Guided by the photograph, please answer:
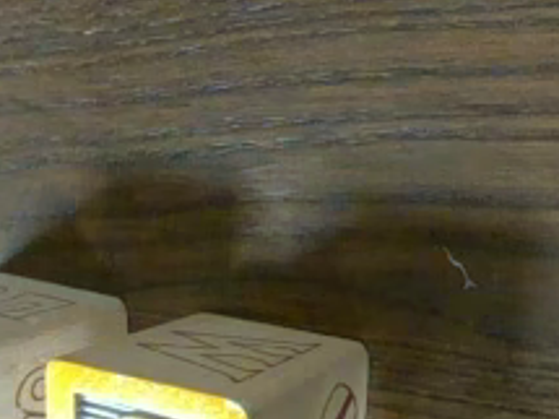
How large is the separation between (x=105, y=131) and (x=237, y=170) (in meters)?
0.03

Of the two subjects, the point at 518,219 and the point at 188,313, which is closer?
the point at 518,219

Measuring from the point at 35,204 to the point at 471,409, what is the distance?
0.08m

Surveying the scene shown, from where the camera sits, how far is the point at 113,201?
147 mm

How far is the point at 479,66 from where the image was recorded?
0.11m

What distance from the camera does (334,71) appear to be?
12.3cm

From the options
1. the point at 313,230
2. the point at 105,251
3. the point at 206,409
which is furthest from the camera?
the point at 105,251

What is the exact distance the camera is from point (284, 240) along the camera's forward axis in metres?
0.13

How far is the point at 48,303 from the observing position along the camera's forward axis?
14.2 cm

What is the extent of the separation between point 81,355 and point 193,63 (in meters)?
0.05

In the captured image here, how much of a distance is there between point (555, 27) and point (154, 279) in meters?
0.07

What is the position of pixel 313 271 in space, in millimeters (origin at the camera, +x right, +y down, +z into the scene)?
(5, 9, 128)

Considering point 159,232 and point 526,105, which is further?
point 159,232

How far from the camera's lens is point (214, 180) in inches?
5.34

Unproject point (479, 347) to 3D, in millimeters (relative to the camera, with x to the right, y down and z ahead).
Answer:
(28, 19, 114)

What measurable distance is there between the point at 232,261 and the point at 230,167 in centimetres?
1.4

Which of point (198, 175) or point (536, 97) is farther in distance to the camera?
point (198, 175)

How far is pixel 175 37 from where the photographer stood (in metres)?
0.14

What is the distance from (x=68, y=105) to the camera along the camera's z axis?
14.9 centimetres

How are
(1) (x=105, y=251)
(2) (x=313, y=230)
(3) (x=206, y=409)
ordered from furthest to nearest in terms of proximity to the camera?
(1) (x=105, y=251), (2) (x=313, y=230), (3) (x=206, y=409)

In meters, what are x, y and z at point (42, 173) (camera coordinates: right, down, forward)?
(-0.038, -0.005, 0.154)

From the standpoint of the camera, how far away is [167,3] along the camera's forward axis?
0.14 m
